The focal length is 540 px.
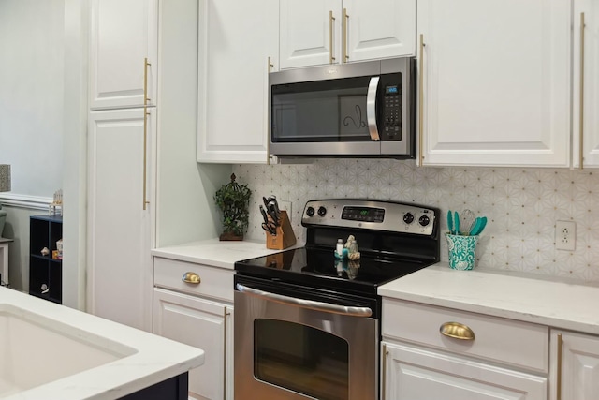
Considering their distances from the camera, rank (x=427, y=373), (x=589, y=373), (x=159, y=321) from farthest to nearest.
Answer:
(x=159, y=321)
(x=427, y=373)
(x=589, y=373)

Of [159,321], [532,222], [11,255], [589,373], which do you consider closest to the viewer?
[589,373]

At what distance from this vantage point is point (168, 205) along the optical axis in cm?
275

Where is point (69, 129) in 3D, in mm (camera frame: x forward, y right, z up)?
(3010, -1269, 388)

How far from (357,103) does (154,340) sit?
53.0 inches

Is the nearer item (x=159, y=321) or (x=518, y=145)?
(x=518, y=145)

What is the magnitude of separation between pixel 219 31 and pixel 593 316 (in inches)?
82.5

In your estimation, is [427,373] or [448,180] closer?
[427,373]

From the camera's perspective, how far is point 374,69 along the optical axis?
2184 millimetres

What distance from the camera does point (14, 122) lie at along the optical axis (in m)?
4.92

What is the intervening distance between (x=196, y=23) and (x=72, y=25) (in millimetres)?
720

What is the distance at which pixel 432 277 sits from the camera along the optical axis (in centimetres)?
207

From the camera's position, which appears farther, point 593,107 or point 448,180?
point 448,180

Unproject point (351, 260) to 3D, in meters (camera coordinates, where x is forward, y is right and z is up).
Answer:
(2.39, 0.23, -0.27)

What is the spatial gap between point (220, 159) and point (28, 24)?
120 inches

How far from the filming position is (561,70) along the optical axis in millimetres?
1817

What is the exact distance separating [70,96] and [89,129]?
0.23m

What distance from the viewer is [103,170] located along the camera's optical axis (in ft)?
9.55

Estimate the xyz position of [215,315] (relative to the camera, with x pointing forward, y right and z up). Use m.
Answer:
(2.44, -0.38, -0.52)

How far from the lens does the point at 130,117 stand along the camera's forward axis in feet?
9.14

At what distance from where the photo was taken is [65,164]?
304 centimetres

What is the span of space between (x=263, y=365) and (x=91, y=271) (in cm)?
126

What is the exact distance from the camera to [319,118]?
2363 millimetres
